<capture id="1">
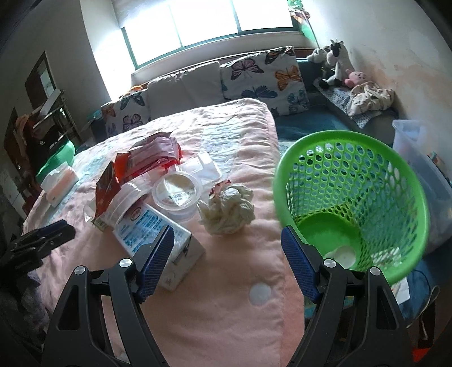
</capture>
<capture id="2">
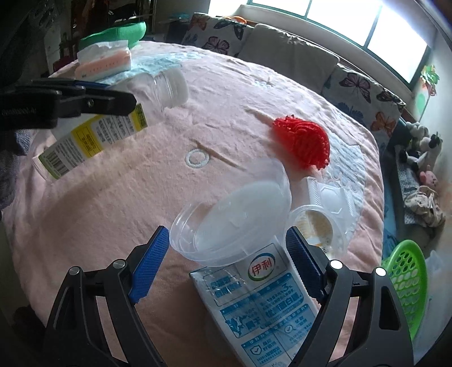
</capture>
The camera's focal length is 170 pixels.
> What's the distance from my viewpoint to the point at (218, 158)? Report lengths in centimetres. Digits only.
19.7
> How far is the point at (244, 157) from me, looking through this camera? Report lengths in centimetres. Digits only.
20.5
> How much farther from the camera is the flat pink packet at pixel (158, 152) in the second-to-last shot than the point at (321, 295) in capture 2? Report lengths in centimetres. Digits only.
19.6
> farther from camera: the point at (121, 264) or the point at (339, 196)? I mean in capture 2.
point at (339, 196)
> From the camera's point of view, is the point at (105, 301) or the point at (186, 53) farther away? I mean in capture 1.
point at (186, 53)
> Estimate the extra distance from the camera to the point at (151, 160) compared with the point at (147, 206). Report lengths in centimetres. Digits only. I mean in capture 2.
3.0
